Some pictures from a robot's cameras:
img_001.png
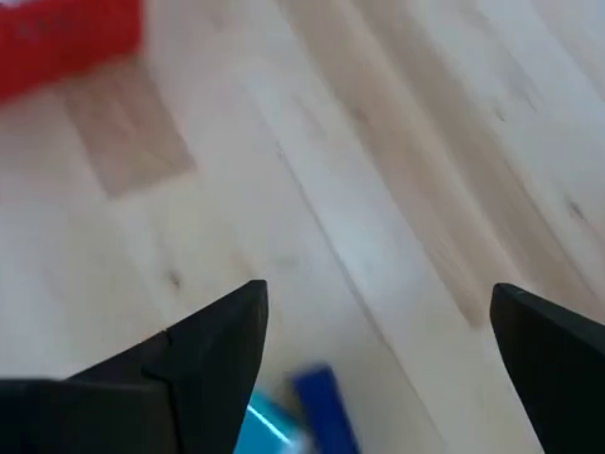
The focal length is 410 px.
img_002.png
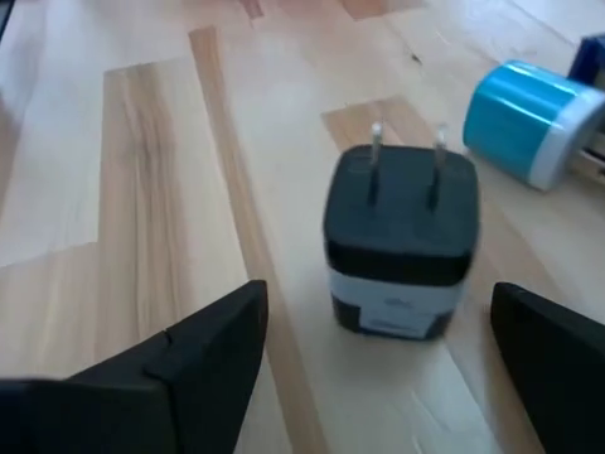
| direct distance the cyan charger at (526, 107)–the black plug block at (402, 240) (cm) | 7.1 |
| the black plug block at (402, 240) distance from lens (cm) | 7.4 |
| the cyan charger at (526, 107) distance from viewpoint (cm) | 11.3 |
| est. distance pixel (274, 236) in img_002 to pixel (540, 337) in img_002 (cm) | 7.8 |
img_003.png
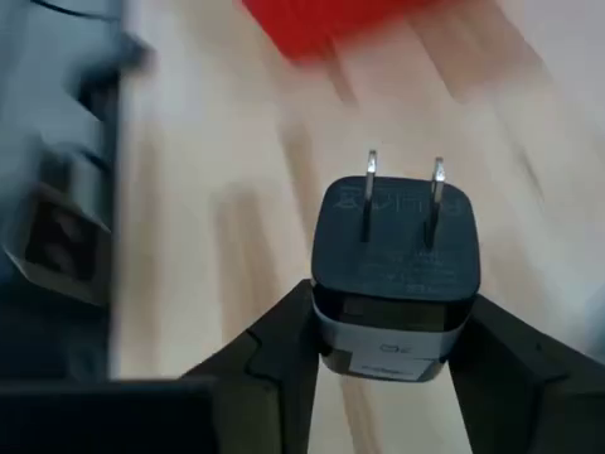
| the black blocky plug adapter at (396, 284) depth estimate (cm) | 7.1 |
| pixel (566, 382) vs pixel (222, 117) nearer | pixel (566, 382) |
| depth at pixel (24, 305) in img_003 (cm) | 17.7 |
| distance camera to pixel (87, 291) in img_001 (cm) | 19.8 |
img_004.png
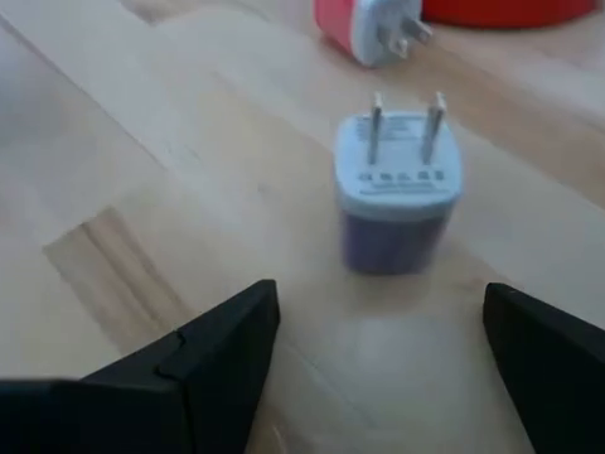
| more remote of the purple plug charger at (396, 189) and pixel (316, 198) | pixel (316, 198) |
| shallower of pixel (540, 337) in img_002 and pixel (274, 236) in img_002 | pixel (540, 337) in img_002 |
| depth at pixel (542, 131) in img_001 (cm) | 25.0 |
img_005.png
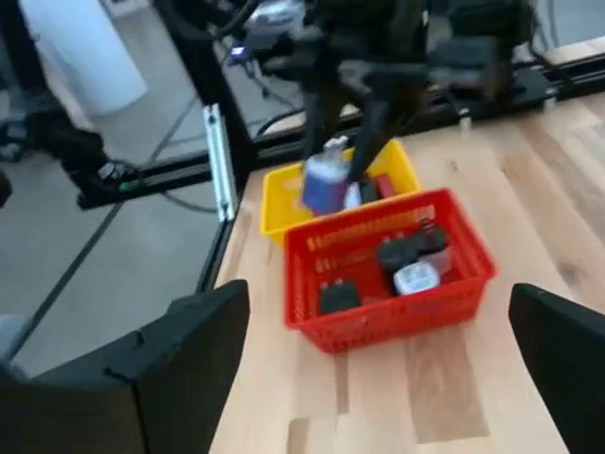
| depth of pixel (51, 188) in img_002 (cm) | 15.4 |
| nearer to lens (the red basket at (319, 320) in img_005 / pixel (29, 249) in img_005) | red basket at (319, 320) in img_005 |
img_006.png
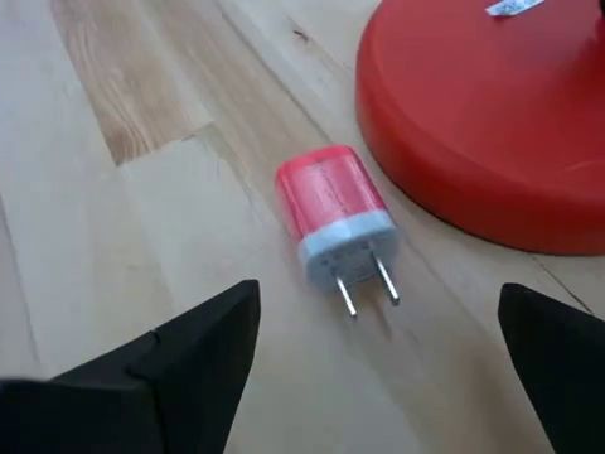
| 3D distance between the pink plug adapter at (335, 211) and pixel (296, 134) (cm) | 6.9 |
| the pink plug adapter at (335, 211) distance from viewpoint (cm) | 11.4 |
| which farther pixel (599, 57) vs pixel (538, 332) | pixel (599, 57) |
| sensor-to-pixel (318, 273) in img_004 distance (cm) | 11.6 |
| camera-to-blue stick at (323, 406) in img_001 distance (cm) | 16.3 |
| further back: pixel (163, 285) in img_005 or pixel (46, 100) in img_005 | pixel (163, 285) in img_005 |
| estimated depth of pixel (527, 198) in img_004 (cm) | 12.5 |
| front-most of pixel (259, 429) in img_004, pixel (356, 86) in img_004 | pixel (259, 429) in img_004 |
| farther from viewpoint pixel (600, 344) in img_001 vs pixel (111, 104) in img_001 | pixel (111, 104) in img_001 |
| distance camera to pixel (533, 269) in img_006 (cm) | 13.0 |
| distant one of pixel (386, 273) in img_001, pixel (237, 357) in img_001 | pixel (386, 273) in img_001 |
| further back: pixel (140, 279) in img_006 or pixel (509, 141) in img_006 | pixel (140, 279) in img_006 |
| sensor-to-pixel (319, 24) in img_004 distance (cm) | 17.0 |
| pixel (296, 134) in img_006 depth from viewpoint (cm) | 17.2 |
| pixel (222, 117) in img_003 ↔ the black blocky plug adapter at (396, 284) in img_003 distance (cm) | 19.4 |
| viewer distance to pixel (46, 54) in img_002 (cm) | 21.9 |
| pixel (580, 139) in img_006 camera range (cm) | 12.0 |
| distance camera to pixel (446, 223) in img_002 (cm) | 7.6 |
